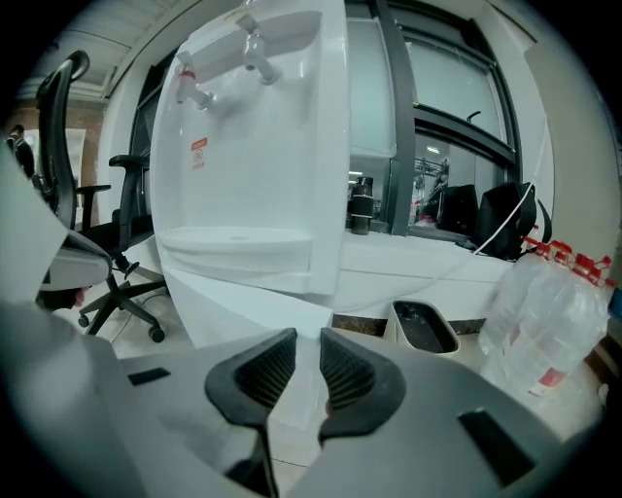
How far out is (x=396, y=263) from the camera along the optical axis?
1.459 ft

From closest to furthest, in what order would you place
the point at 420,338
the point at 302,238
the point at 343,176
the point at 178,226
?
the point at 343,176 → the point at 302,238 → the point at 178,226 → the point at 420,338

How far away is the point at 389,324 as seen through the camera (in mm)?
433

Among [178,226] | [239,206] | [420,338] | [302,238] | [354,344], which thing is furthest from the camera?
[420,338]

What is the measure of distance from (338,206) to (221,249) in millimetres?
107

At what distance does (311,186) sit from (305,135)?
5.2 cm

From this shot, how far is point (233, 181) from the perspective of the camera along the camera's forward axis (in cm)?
15.0

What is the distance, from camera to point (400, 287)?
0.459 m

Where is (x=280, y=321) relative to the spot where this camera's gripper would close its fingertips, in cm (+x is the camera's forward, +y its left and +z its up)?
(1.0, 1.9, -0.4)

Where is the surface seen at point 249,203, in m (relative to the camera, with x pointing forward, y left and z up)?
(0.155, 0.070, 0.057)

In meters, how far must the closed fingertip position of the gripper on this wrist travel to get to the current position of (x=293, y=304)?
0.026

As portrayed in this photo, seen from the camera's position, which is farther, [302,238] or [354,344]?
[302,238]

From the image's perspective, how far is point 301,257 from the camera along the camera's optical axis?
128 mm

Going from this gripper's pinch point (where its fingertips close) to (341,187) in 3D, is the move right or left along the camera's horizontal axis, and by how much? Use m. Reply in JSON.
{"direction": "right", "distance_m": 0.031}

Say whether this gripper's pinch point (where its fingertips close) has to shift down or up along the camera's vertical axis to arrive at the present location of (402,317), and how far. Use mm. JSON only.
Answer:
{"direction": "down", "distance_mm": 173}

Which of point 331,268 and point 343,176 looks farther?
point 331,268

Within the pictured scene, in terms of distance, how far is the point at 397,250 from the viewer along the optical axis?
17.34 inches

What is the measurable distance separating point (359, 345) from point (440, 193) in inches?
50.77

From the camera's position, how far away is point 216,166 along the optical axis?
0.149 m

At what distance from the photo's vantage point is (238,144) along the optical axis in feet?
0.447

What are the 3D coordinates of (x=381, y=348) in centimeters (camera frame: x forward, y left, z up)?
(6.5, -3.7, -5.0)

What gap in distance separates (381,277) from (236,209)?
0.467 meters

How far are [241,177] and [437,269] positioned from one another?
60.8 centimetres

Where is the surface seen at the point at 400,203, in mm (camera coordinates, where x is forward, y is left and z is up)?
(590, -411, 230)

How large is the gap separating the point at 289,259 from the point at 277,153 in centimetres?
11.1

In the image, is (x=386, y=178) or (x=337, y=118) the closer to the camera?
(x=337, y=118)

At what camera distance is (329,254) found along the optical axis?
12.7 cm
